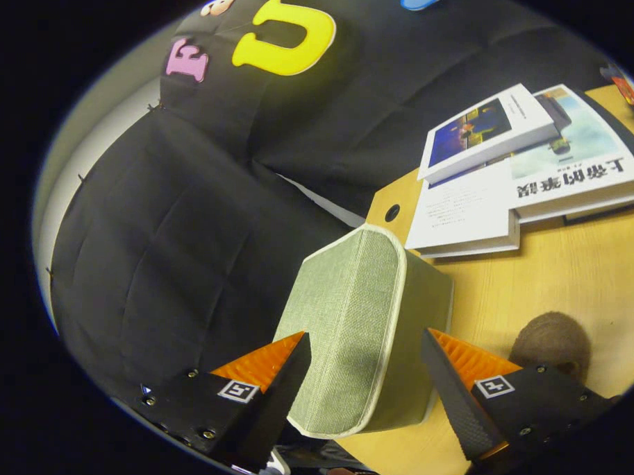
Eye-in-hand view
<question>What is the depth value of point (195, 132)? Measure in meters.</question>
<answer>0.870</answer>
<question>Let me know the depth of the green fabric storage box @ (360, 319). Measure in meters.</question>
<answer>0.205</answer>
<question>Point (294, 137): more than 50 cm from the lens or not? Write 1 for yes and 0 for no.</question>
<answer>1</answer>
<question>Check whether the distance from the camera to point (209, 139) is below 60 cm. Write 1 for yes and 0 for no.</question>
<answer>0</answer>
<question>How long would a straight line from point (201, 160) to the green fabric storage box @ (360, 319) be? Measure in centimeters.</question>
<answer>99.3</answer>
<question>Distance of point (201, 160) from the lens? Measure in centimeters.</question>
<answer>86.4</answer>
